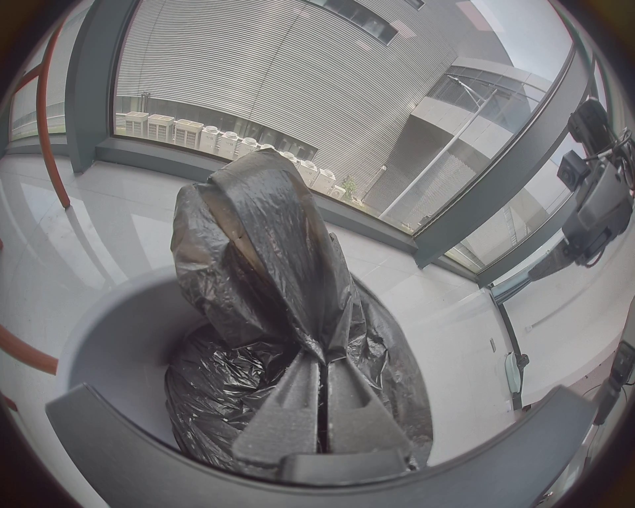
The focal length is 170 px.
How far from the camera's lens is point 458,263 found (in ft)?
3.971

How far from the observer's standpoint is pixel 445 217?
2.365ft

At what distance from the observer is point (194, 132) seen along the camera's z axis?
379 mm

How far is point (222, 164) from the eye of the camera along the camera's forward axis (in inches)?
18.06

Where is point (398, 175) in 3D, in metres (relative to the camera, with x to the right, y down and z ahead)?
(0.309, -0.301, 0.585)

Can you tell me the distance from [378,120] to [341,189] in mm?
270

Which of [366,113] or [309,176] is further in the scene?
[309,176]

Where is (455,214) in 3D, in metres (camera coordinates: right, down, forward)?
(0.660, -0.189, 0.675)

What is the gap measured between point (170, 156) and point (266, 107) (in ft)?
1.027

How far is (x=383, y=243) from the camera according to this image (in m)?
0.765

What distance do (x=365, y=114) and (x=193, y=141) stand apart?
53.0cm

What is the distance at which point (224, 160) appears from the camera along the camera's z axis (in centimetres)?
46.9

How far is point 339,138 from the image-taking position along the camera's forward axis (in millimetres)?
467

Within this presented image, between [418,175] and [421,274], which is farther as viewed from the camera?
[421,274]

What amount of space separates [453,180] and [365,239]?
49.6 centimetres

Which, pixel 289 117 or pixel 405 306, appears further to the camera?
pixel 405 306

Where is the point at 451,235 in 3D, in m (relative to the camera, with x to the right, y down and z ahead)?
(0.636, -0.086, 0.681)

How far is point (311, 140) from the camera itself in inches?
18.26

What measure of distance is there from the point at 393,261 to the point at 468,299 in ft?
3.231

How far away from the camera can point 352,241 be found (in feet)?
2.120

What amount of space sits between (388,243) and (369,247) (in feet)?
0.490

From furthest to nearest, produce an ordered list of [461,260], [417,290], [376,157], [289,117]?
[461,260] > [417,290] > [376,157] > [289,117]

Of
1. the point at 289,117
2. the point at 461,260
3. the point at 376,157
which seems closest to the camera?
the point at 289,117
